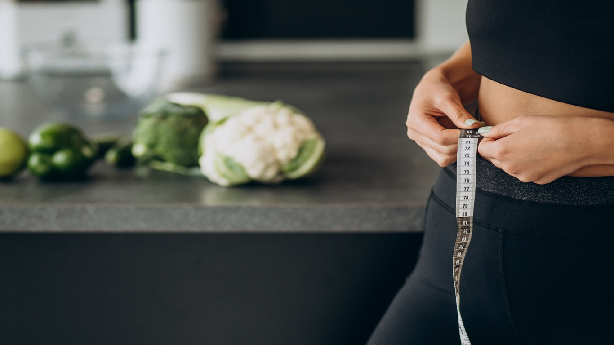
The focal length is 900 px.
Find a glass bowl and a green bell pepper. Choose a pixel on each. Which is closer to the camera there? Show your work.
Glass bowl: pixel (94, 77), depth ≈ 164.1 cm
Green bell pepper: pixel (60, 152), depth ≈ 124.9 cm
Comparison: 124.9 < 164.1
Answer: green bell pepper
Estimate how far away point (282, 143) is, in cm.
122.8
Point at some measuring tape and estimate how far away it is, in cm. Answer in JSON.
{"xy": [464, 209], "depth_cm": 97.8}
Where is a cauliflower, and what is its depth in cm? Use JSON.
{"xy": [261, 145], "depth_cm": 120.5}
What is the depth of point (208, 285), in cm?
126.3
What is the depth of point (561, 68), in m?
0.933
